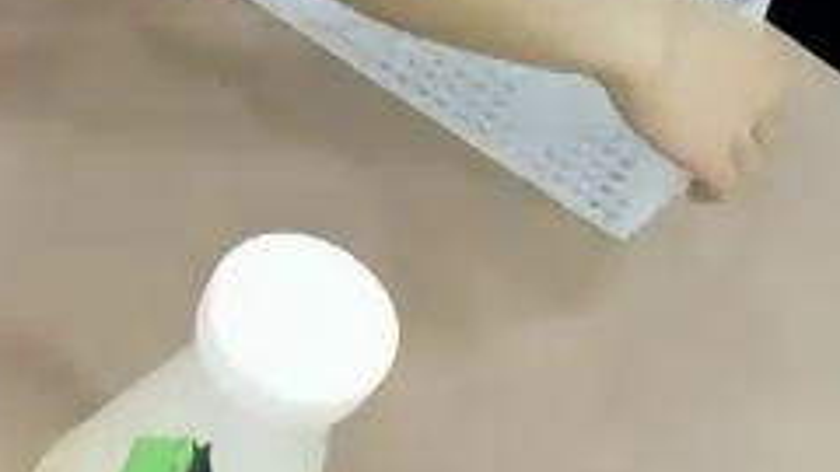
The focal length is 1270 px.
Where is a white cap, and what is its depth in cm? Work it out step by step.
Location: (292, 316)
Endpoints: (207, 287), (382, 374)
Apparent size = sqrt((382 - 207)^2 + (374 - 287)^2) = 195 px
Real size ≈ 5.0 cm
Depth = focal length * real size / apparent size = 1270 * 5.0 / 195 = 32.6 cm
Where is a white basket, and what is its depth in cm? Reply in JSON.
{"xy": [551, 124], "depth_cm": 63.1}
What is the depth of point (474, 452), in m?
0.527
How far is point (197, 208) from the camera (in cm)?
54.0
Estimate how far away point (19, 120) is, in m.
0.517
